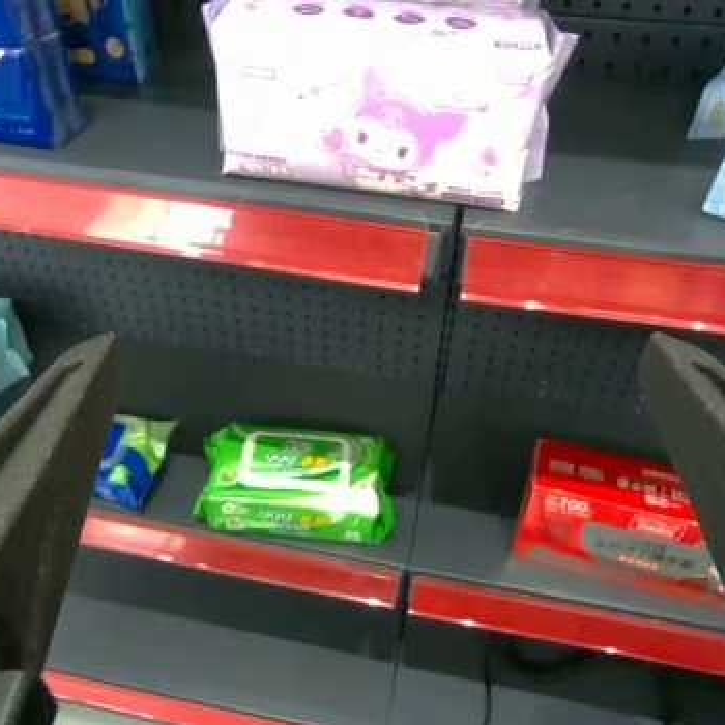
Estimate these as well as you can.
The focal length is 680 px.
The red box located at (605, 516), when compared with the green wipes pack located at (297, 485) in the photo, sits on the right.
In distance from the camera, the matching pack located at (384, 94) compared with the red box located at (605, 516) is closer.
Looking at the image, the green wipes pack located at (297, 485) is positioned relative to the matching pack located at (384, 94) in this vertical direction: down.
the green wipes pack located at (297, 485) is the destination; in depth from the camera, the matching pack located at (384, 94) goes farther
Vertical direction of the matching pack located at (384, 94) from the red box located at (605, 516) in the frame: up
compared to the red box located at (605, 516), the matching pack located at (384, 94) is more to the left in this shot.
